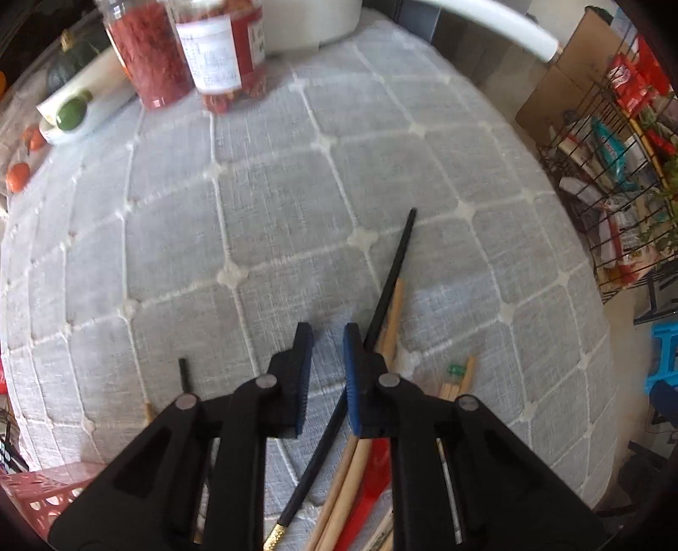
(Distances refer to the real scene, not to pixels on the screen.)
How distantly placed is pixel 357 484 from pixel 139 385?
12.9cm

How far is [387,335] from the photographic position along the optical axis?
0.12 metres

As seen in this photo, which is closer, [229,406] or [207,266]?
[229,406]

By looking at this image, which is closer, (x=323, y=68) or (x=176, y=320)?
(x=176, y=320)

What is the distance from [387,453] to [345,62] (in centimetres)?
29.1

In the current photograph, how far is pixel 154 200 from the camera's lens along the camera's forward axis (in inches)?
5.52

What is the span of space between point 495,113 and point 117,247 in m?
0.33

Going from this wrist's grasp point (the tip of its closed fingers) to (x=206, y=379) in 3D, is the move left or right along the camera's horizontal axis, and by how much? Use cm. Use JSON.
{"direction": "left", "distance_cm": 6.2}

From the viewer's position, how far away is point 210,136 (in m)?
0.16

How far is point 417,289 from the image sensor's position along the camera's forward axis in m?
0.13

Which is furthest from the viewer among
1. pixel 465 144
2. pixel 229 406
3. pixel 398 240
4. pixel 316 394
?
pixel 465 144

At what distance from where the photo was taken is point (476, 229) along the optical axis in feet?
0.47

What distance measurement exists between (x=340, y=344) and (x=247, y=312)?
1.94 inches

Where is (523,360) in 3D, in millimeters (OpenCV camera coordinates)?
(121, 58, 120)

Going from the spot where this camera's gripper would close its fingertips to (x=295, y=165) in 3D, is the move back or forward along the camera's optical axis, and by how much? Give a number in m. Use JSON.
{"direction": "forward", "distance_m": 0.020}

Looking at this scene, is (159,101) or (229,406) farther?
(159,101)

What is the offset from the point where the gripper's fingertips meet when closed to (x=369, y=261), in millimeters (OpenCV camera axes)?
(22, -37, 5)

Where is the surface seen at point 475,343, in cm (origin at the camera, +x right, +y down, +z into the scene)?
(8.2, 4.2, 12.4)

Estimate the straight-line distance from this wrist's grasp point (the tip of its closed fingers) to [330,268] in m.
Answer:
0.03

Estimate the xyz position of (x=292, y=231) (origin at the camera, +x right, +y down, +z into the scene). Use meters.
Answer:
(-0.019, -0.019, 0.138)

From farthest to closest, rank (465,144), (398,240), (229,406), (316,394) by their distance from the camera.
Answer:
(465,144) → (398,240) → (316,394) → (229,406)

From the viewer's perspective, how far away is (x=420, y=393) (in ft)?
0.23

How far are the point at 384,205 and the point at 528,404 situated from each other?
0.521 ft

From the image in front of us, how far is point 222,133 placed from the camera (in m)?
0.16

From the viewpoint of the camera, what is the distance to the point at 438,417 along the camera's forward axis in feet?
0.20

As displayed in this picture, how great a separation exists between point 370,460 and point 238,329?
0.09m

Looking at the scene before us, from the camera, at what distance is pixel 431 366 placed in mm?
120
